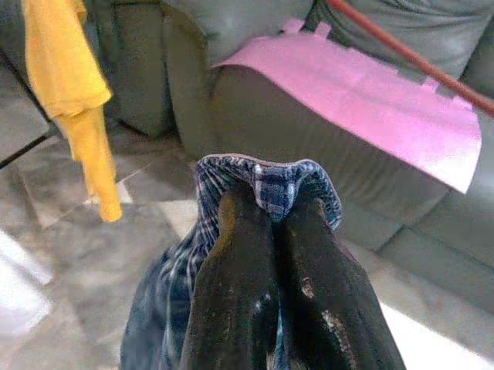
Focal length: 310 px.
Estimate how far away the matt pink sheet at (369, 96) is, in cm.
63.7
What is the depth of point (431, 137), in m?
0.60
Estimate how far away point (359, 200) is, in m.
0.71
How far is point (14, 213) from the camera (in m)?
0.86
